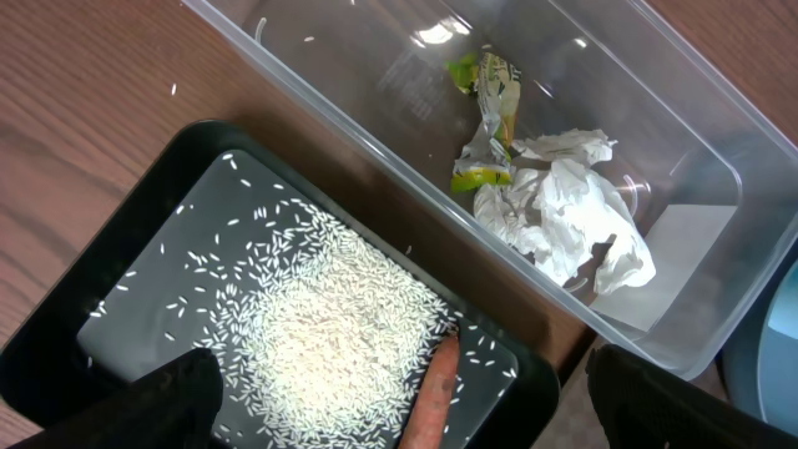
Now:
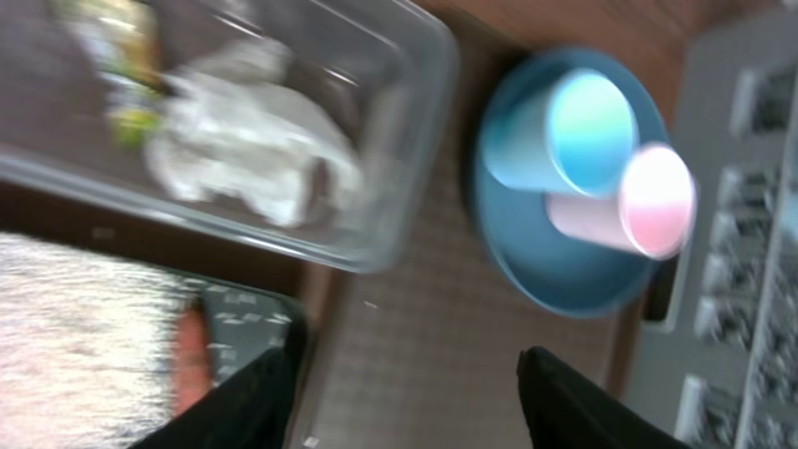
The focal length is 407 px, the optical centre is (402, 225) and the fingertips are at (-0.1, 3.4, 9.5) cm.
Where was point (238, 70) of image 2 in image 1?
[581, 157]
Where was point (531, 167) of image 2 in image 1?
out of view
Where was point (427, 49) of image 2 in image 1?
[784, 190]
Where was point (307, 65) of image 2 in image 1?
[616, 160]
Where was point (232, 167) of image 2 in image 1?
[545, 235]
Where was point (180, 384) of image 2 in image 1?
[421, 399]
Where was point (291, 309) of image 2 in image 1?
[522, 369]
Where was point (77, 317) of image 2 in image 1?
[375, 313]
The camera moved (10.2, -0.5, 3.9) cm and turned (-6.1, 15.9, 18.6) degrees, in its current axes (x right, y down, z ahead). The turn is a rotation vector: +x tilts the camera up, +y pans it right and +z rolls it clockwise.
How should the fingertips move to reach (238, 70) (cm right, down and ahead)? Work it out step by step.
Match in image 1: (581, 157)
Lens distortion: small
Without the rotation = (581, 157) rotated by (6.1, -15.9, -18.6) degrees = (427, 84)
Parallax in x = 427 − 238 = 189 px
Pixels from centre = 427 − 402 = 25 px
Depth = (focal length × move right − pixels from centre × move ahead) ÷ parallax = (407 × 10.2 − 25 × 3.9) ÷ 189 = (4151.4 − 97.5) ÷ 189 = 4053.9 ÷ 189 = 21.4 cm
Right of the camera = (x − centre x) × depth ÷ focal length = (238 − 402) × 21.4 ÷ 407 = -8.6 cm
Down from the camera = (y − centre y) × depth ÷ focal length = (70 − 225) × 21.4 ÷ 407 = -8.1 cm
From the fingertips = (right, down, depth) − fingertips = (-8.6, -8.1, 21.4) − (-0.1, 3.4, 9.5) = (-8.5, -11.5, 11.9) cm
Between the fingers? no
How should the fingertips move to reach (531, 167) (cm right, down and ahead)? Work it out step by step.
Match in image 1: out of view, so can't triangulate
Estimated depth ≈ 26.8 cm
Right of the camera = (x − centre x) × depth ÷ focal length = (531 − 402) × 26.8 ÷ 407 = 8.5 cm
Down from the camera = (y − centre y) × depth ÷ focal length = (167 − 225) × 26.8 ÷ 407 = -3.8 cm
From the fingertips = (right, down, depth) − fingertips = (8.5, -3.8, 26.8) − (-0.1, 3.4, 9.5) = (8.6, -7.2, 17.3) cm
Between the fingers? no
